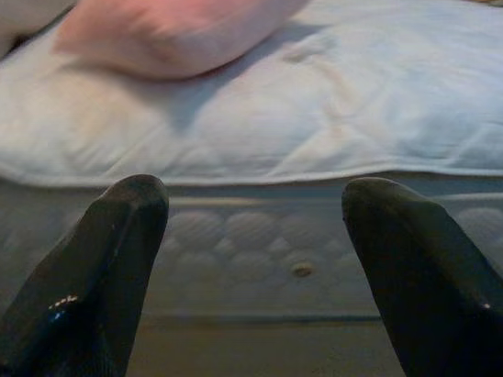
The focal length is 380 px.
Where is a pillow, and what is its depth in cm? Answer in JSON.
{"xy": [172, 14], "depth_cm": 41.2}
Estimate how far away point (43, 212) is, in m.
0.46
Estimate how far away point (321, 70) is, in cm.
53.1
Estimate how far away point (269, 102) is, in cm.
48.0
